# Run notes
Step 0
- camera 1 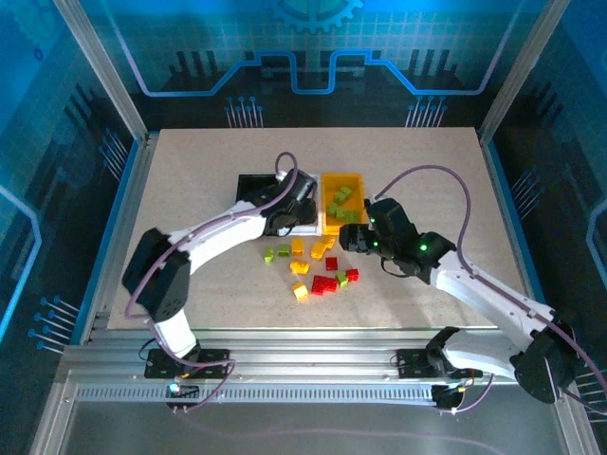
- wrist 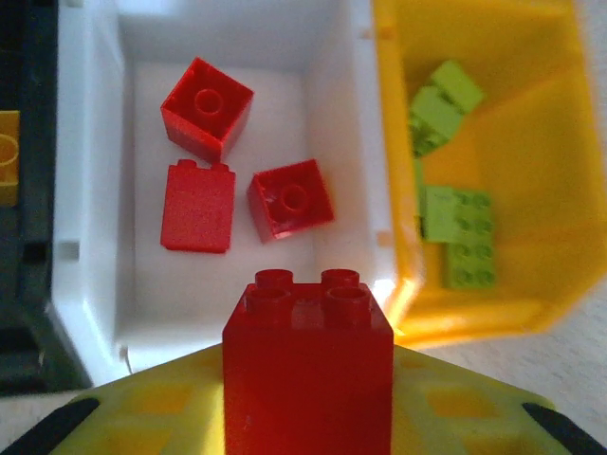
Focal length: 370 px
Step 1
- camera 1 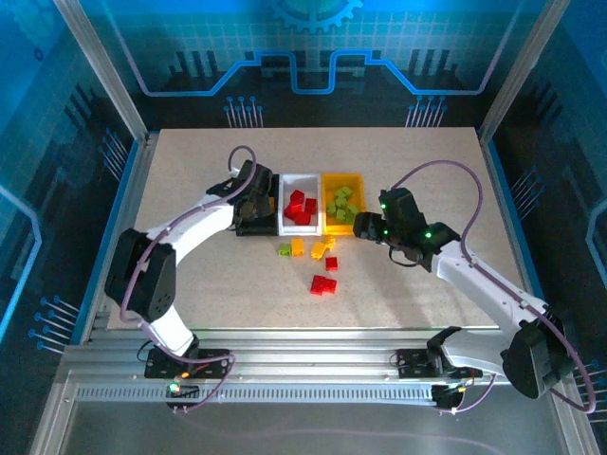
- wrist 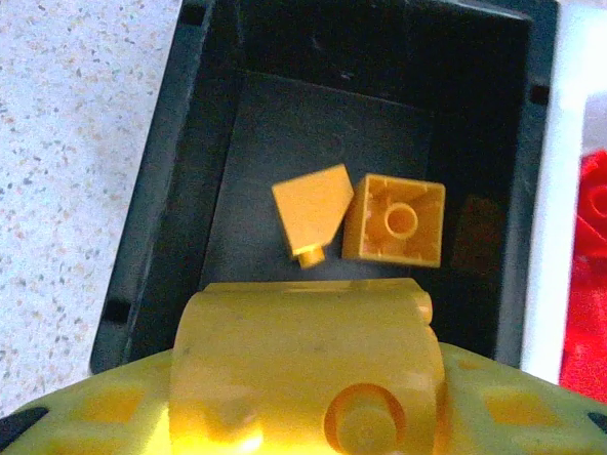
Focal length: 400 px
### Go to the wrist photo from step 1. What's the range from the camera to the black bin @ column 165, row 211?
11.6 centimeters

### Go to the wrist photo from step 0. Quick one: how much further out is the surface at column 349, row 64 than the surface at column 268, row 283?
7.0 centimeters

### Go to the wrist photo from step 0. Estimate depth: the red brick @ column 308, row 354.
6.8 centimeters

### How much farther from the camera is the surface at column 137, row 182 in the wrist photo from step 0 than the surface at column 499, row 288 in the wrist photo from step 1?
8.0 centimeters

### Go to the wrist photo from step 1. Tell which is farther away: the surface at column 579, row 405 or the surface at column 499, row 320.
The surface at column 499, row 320

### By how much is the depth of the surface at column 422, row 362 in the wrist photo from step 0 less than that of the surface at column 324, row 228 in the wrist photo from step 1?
8.1 centimeters

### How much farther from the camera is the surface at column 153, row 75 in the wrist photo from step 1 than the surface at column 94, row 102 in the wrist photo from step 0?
6.3 centimeters

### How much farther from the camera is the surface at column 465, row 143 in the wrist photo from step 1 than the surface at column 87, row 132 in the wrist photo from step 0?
3.2 centimeters

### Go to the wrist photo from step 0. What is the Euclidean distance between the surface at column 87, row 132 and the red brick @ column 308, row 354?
11.1 centimeters

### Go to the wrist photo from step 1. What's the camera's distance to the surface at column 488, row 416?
6.2 centimeters

